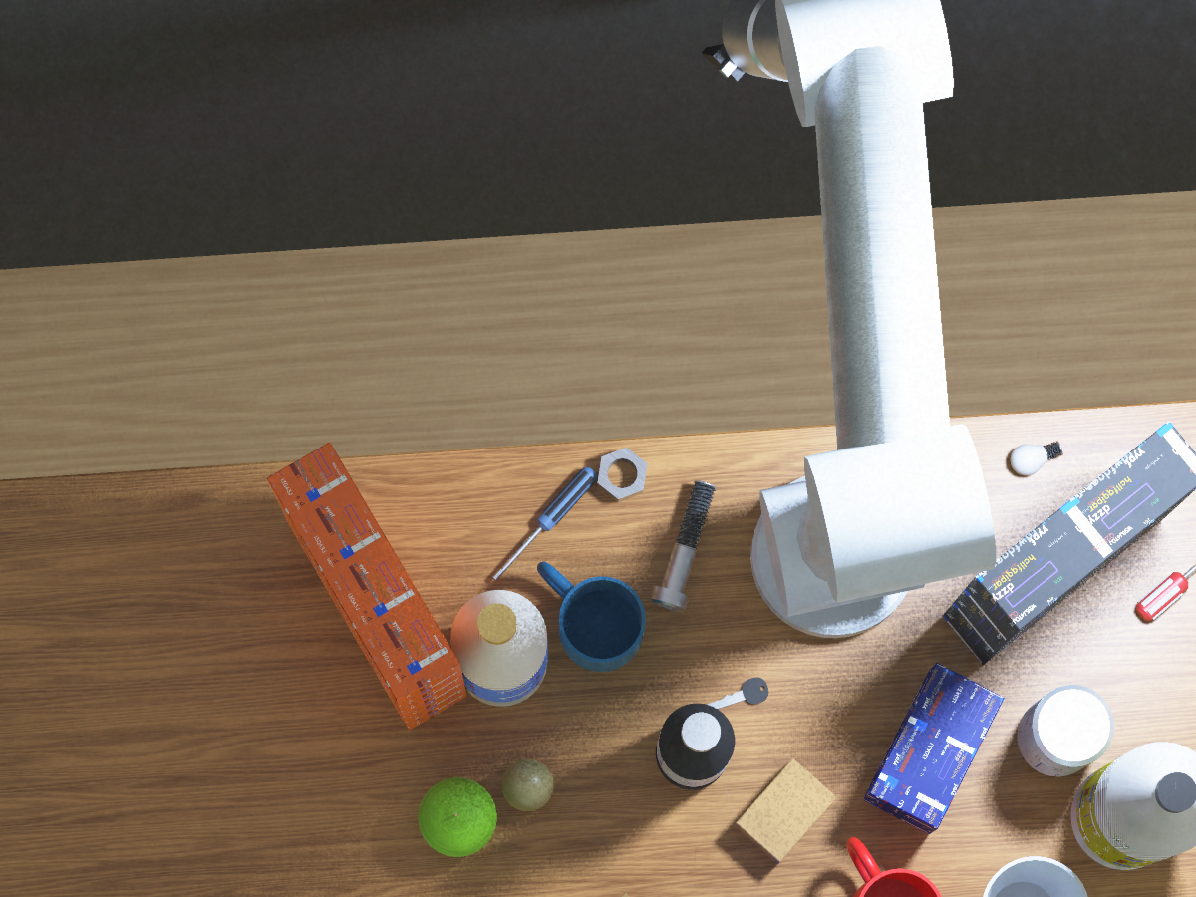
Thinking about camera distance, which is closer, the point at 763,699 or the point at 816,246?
the point at 763,699

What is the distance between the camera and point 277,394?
14.986 feet

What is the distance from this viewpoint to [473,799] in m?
3.53

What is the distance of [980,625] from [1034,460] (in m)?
0.20

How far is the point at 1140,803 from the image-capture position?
3.32 meters

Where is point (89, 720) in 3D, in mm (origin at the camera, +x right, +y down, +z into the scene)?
(-420, 224, 3593)

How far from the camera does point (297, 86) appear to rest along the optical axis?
3.85 metres

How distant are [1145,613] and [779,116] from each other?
0.73 m

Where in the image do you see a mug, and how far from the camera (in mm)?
(888,878), 3572 mm

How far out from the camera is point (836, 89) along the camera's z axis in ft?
10.49

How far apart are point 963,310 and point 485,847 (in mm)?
1211

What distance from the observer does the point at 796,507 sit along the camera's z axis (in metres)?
3.46

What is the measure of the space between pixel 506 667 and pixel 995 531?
47.6 centimetres

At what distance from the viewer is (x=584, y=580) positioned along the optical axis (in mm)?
3533

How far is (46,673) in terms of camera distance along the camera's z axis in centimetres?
359.8

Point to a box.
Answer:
(369,585)

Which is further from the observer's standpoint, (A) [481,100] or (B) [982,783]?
(A) [481,100]

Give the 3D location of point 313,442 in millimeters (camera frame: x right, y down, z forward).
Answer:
(-298, -7, 4561)

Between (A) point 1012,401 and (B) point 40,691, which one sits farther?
(A) point 1012,401
